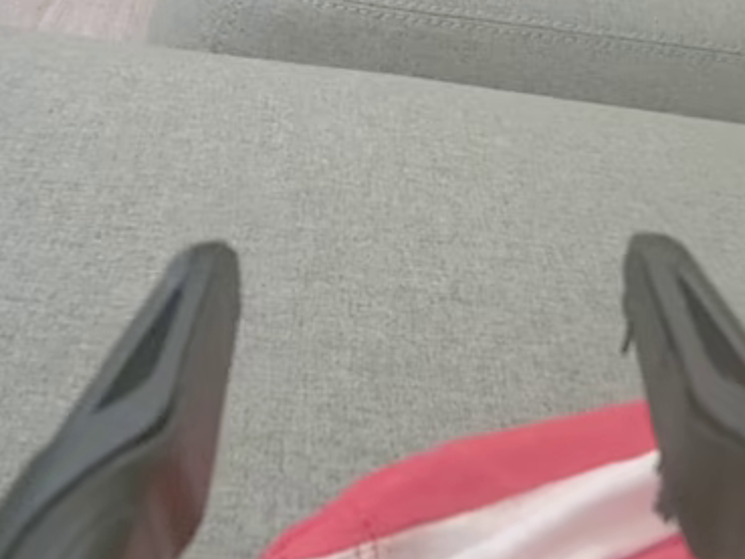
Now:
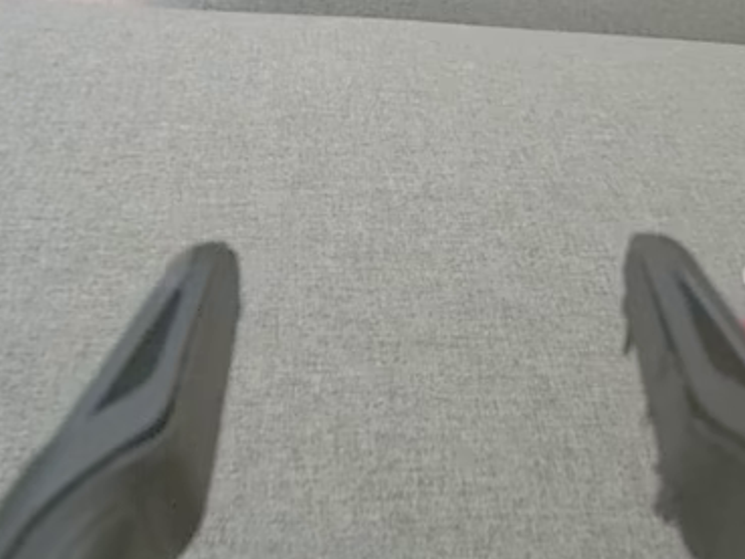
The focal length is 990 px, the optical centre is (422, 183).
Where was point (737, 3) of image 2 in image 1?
out of view
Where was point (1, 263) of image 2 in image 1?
out of view
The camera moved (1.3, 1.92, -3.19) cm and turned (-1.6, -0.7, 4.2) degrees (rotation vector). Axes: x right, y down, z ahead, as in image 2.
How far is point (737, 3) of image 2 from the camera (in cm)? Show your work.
Match in image 1: out of view, so can't triangulate
Depth ≈ 60.3 cm
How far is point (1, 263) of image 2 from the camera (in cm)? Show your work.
Match in image 1: out of view, so can't triangulate
Depth ≈ 26.2 cm
